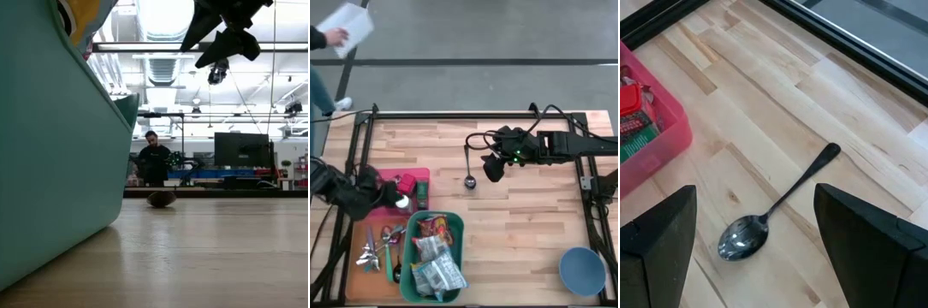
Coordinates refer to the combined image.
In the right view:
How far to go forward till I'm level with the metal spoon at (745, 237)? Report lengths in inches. Around 6.9 in forward.
